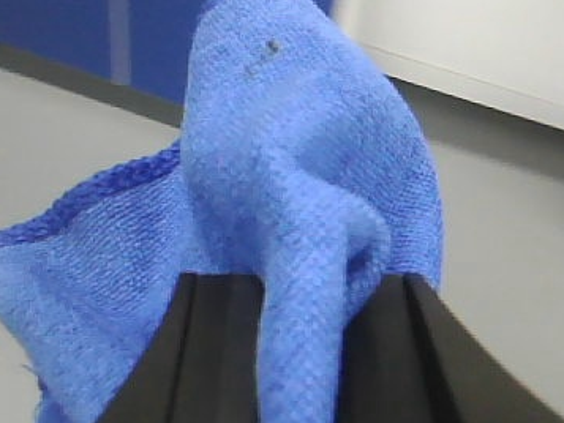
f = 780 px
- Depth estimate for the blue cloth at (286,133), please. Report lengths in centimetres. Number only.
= 12.3
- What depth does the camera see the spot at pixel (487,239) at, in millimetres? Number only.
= 1450
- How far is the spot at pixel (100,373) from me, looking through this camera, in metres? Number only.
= 0.150
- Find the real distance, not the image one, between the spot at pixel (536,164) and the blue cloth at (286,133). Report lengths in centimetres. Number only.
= 157.0
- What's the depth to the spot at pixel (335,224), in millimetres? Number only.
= 107
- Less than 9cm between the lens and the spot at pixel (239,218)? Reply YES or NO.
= NO.
